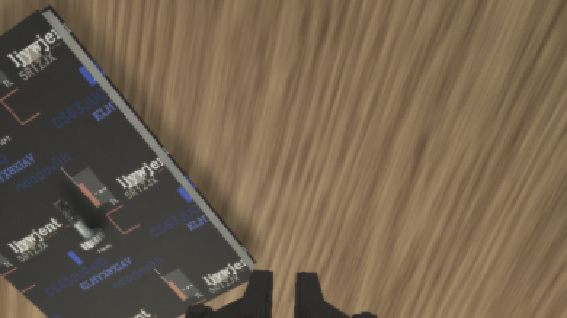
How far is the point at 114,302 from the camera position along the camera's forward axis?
333 mm

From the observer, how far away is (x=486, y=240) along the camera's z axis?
1.102ft

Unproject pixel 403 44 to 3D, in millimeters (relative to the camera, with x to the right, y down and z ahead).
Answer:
(66, -63, 279)

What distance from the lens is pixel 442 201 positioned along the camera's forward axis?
322 millimetres

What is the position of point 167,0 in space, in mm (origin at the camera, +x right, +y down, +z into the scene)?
(-60, -83, 268)

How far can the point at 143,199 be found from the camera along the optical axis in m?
0.300

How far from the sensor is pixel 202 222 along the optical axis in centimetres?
30.8

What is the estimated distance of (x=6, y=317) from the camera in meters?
0.357

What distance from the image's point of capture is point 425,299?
357 mm

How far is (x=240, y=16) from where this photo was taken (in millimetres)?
272
